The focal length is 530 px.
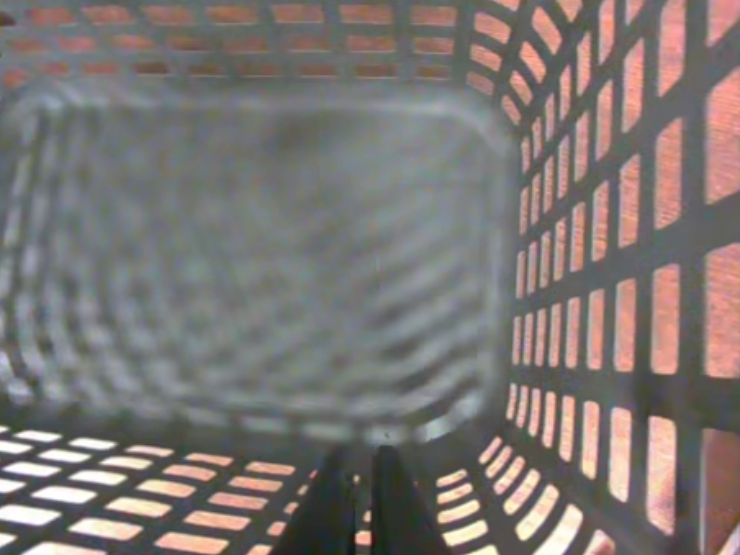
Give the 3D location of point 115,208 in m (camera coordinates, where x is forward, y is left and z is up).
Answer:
(0.352, 0.170, 0.046)

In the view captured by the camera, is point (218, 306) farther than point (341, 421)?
Yes

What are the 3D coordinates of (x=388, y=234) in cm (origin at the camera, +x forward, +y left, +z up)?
(32.3, -1.1, 2.6)

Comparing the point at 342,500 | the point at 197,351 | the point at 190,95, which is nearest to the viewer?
the point at 342,500

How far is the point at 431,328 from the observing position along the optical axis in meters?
0.31

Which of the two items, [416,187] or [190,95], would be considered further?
[190,95]

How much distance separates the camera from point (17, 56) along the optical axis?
0.34 m

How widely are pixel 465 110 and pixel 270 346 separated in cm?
18.6

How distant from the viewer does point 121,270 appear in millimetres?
345

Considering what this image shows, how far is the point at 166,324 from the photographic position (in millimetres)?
335

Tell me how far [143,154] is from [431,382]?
24.1 centimetres

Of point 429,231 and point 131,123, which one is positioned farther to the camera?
point 131,123

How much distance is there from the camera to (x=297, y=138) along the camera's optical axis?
34.0 centimetres

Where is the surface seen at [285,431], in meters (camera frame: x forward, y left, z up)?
(0.313, 0.050, -0.091)

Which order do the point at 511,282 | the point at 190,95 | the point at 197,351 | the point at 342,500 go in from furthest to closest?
the point at 190,95
the point at 197,351
the point at 511,282
the point at 342,500

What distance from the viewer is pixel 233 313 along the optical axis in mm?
330

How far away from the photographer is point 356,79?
1.105ft

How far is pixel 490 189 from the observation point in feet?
1.03

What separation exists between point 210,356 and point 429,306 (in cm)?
13.8

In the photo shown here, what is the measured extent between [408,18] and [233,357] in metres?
0.22

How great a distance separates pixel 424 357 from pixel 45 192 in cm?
28.0

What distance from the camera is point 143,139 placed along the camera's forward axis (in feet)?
1.17

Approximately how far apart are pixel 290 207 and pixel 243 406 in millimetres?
126
